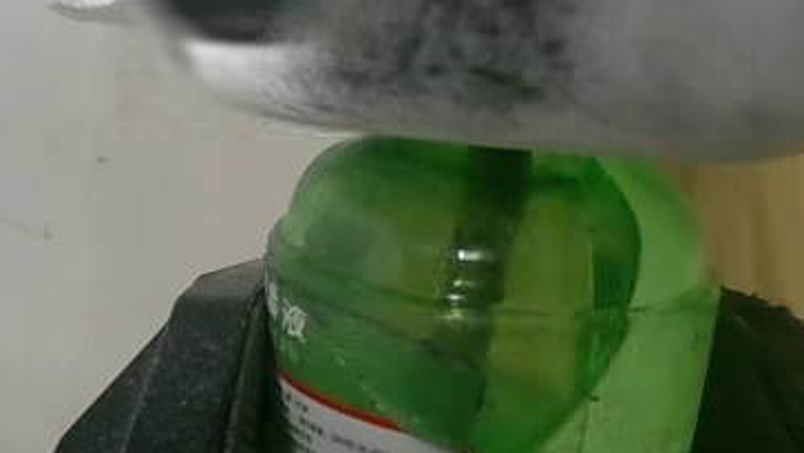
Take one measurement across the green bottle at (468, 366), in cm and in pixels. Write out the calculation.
Physical size ≈ 3.6 cm
Edge pixels: (276, 348), (701, 388)
Size in the image = √((701 - 276)² + (388 - 348)²) = 427 px
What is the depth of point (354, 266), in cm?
6.9
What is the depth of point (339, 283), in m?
0.070
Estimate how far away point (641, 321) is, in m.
0.069
